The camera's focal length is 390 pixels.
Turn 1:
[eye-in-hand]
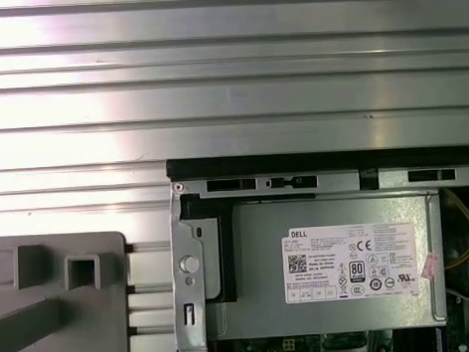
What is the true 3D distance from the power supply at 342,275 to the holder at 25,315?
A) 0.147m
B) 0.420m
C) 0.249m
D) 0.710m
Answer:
C) 0.249m
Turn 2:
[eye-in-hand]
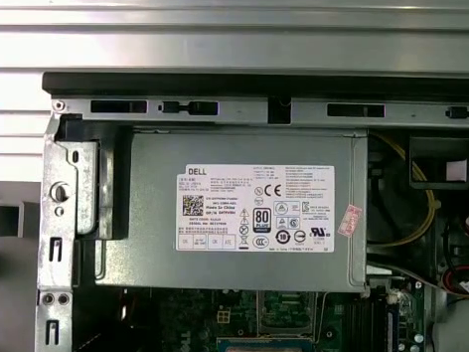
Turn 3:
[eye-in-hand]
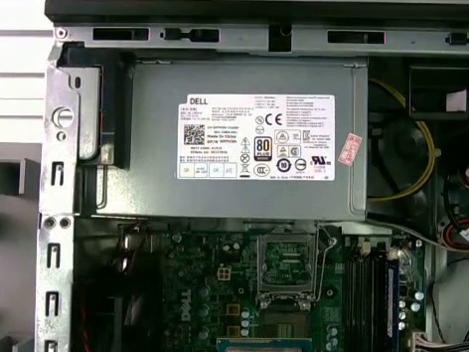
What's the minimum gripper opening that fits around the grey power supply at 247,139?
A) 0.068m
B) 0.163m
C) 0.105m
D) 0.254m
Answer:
C) 0.105m
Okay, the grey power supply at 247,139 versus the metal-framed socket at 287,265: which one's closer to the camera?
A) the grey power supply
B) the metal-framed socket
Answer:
A) the grey power supply
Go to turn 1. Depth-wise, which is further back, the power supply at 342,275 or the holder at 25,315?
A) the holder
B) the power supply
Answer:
A) the holder
